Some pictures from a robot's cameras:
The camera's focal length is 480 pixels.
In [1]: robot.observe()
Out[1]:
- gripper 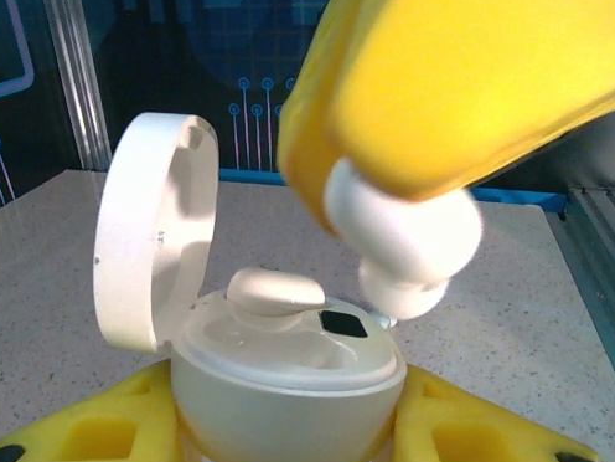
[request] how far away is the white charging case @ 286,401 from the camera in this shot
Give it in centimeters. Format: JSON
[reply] {"estimate_cm": 6}
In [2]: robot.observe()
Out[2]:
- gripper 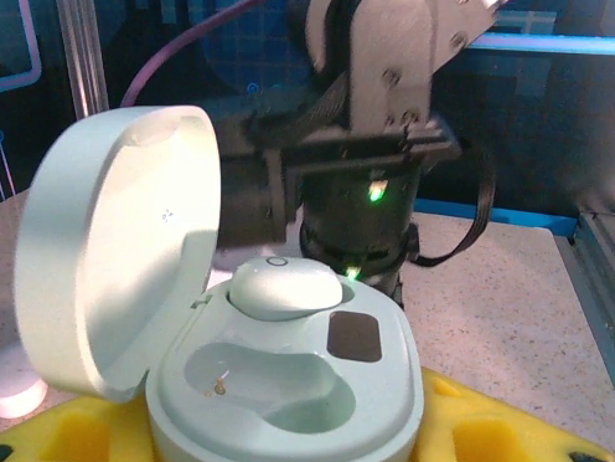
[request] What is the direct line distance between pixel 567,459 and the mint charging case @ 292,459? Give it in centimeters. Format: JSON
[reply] {"estimate_cm": 4}
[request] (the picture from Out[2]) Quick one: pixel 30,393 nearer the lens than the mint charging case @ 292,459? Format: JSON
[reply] {"estimate": false}
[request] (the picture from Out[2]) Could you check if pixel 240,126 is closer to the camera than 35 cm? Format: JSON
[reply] {"estimate": true}
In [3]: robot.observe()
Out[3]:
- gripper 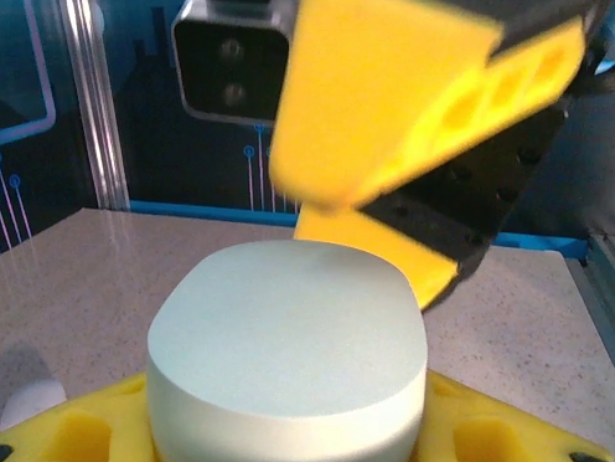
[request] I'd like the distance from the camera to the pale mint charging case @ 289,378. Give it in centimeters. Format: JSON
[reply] {"estimate_cm": 6}
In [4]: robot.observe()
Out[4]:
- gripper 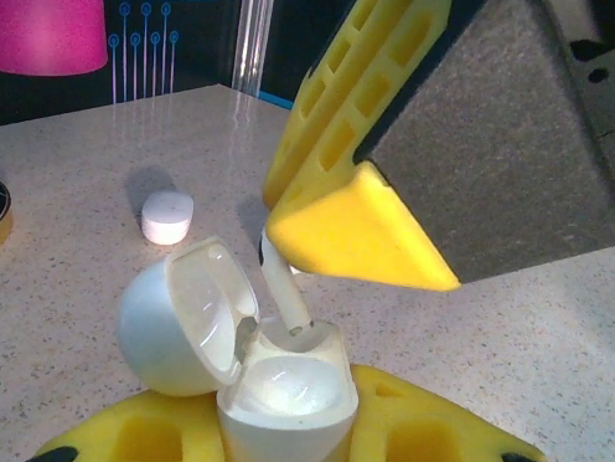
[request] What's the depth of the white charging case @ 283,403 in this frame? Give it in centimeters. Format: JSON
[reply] {"estimate_cm": 7}
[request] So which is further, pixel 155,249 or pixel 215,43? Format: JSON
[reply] {"estimate": "pixel 215,43"}
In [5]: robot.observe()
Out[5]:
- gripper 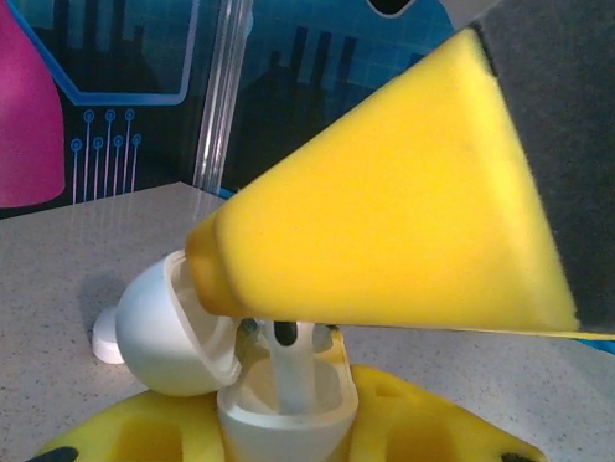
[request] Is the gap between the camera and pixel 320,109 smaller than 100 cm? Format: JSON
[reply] {"estimate": true}
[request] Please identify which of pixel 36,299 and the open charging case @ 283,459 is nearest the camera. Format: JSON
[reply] {"estimate": "open charging case @ 283,459"}
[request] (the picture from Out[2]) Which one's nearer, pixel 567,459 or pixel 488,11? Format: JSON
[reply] {"estimate": "pixel 567,459"}
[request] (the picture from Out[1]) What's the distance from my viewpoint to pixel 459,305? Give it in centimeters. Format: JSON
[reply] {"estimate_cm": 44}
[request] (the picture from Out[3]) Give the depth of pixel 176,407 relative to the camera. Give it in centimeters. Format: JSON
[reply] {"estimate_cm": 6}
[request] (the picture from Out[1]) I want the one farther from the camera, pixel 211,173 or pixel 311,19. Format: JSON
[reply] {"estimate": "pixel 311,19"}
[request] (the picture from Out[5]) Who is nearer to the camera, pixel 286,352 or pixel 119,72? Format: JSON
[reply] {"estimate": "pixel 286,352"}
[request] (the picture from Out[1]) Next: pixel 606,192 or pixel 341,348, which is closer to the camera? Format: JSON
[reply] {"estimate": "pixel 341,348"}
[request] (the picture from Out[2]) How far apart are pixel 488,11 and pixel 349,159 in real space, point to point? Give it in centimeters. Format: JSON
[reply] {"estimate_cm": 8}
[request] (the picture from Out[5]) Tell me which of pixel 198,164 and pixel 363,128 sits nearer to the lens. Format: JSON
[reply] {"estimate": "pixel 363,128"}
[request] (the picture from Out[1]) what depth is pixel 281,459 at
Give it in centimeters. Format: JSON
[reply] {"estimate_cm": 7}
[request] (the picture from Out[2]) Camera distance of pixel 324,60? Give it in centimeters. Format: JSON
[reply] {"estimate_cm": 18}
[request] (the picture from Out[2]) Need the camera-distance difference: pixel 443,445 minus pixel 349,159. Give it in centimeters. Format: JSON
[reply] {"estimate_cm": -14}
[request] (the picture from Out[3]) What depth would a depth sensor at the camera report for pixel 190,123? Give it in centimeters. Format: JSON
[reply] {"estimate_cm": 74}
